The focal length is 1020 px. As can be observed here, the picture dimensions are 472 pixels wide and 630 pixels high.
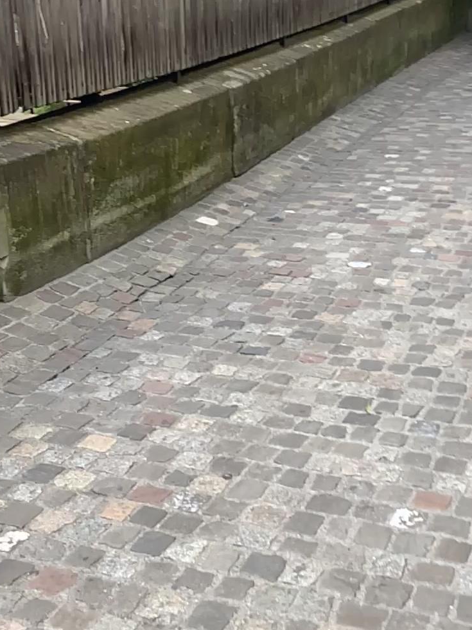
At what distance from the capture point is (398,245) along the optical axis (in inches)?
191

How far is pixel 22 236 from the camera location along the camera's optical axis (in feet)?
13.0

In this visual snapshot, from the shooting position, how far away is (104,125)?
444 cm

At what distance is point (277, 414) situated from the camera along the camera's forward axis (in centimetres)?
318

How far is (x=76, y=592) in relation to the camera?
2360mm

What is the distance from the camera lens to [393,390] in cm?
333

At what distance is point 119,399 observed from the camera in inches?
129

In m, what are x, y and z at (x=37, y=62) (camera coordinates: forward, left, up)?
(4.08, 0.79, 1.01)

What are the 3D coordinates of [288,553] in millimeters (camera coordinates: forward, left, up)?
(2478, -125, -571)

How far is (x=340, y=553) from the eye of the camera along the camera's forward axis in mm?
2472

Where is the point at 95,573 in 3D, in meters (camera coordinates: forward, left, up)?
(2.43, 0.32, -0.60)

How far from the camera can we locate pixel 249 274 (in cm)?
445
